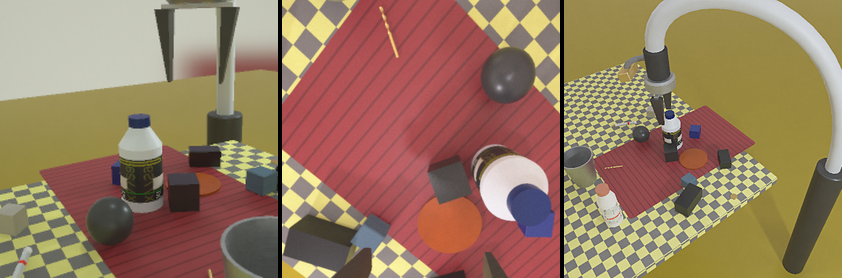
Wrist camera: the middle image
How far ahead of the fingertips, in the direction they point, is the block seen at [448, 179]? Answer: About 13.4 centimetres, forward only.
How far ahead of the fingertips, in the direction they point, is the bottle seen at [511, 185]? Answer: About 6.4 centimetres, forward only.
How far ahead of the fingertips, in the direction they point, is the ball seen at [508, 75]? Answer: About 11.9 centimetres, forward only.
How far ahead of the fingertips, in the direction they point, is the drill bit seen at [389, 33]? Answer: About 17.0 centimetres, forward only.
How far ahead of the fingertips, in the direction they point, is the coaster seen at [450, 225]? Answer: About 17.2 centimetres, forward only.
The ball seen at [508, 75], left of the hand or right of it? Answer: I'm going with right.
